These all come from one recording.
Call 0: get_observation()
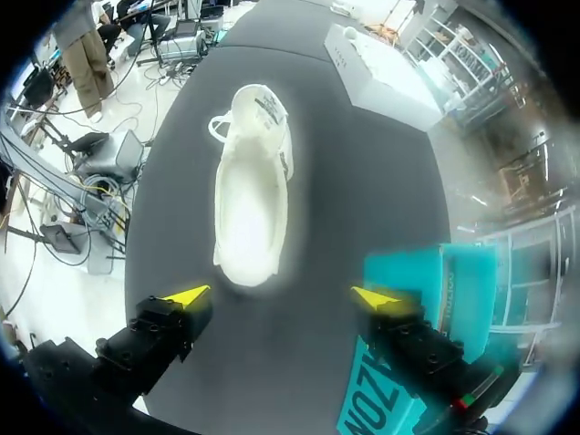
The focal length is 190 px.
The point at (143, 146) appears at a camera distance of 34.2 in.
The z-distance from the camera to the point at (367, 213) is 13.0 in.
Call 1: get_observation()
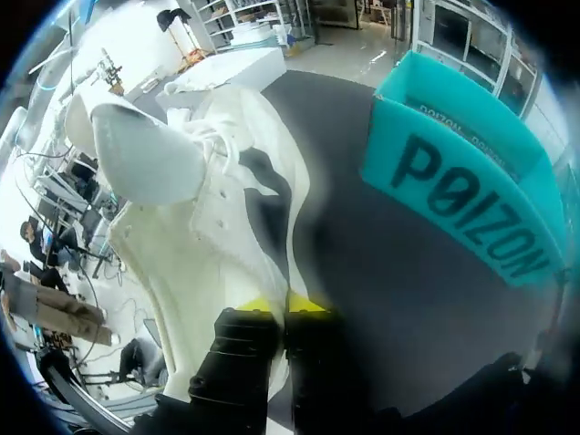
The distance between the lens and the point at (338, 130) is 13.7 in.
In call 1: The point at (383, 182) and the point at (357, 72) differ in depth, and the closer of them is the point at (383, 182).
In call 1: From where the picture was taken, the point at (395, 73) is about 7.3 in away.
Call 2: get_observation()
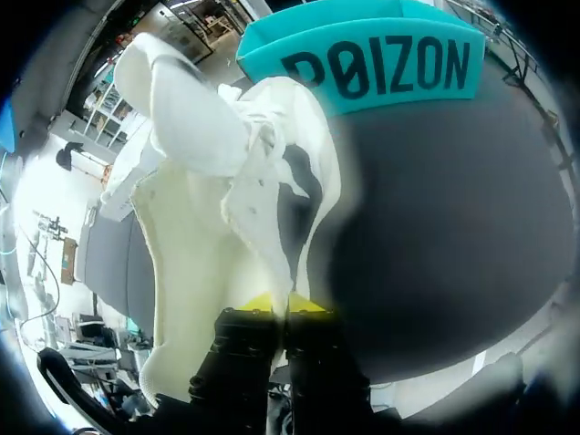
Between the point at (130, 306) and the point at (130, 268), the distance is 4.6 in.
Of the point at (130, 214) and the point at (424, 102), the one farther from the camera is the point at (130, 214).
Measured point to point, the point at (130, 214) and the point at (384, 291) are 29.3 in apart.
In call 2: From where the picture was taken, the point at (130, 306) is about 15.0 in away.
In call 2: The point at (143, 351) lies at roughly 40.8 in from the camera.
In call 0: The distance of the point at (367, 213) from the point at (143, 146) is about 48.9 in.
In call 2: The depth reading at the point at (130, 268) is 16.5 in.
